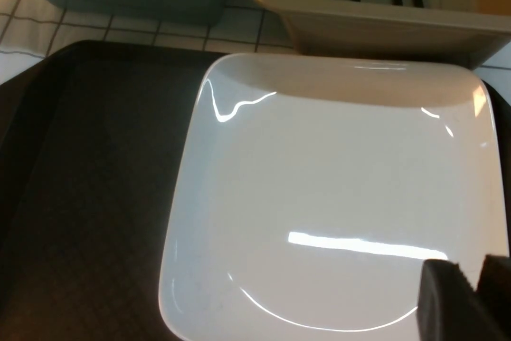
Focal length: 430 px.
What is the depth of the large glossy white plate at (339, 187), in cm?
31.9
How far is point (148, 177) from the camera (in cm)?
34.1
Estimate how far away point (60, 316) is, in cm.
30.0
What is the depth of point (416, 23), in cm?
29.2
